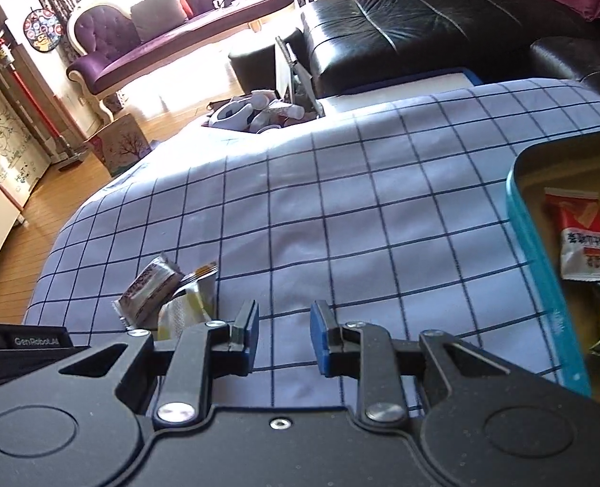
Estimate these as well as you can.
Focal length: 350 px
Q1. How much distance separates the camera from the red-and-white packet near (584, 239) (mm)?
A1. 170

Q2. Depth to the teal-rimmed tin near (532, 249), please. Report lengths in mm.
A2. 173

Q3. What's the 3D distance the surface at (220, 316) to the black leather sofa near (422, 25) (mm)?
A3. 1145

